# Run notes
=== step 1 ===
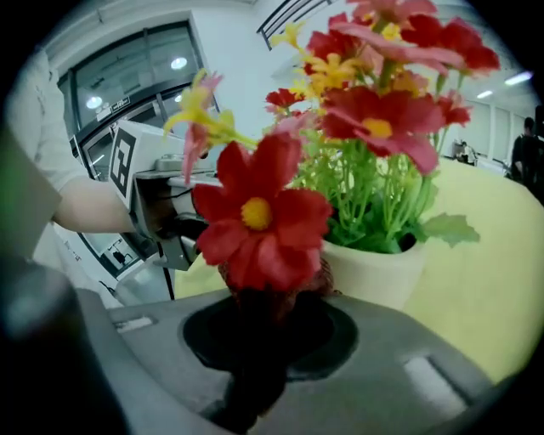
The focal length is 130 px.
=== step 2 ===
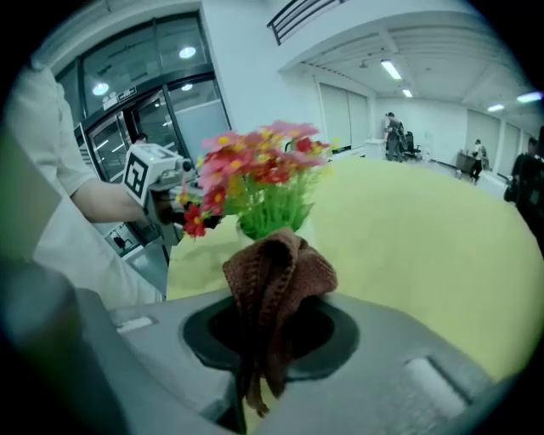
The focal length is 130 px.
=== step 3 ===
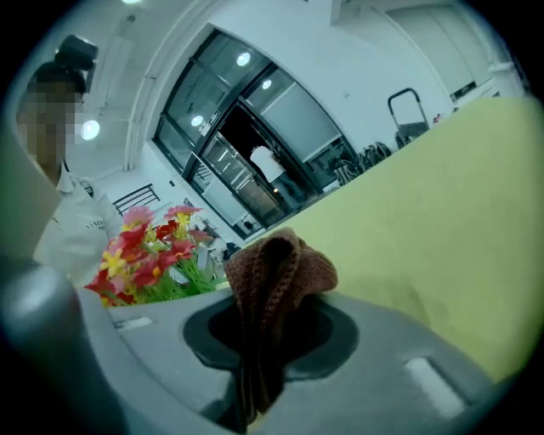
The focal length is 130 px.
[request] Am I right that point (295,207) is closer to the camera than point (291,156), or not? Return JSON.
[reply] {"value": false}
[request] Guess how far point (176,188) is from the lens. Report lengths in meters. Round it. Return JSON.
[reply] {"value_m": 3.1}
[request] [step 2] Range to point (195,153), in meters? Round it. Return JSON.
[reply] {"value_m": 2.0}
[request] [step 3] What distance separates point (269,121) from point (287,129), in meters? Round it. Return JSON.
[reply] {"value_m": 0.4}
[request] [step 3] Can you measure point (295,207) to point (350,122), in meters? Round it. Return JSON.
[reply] {"value_m": 1.9}
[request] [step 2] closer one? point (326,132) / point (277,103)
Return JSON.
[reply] {"value": "point (277,103)"}
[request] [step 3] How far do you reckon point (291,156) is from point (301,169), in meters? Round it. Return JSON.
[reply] {"value_m": 0.3}
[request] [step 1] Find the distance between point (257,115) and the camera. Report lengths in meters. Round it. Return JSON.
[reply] {"value_m": 2.0}
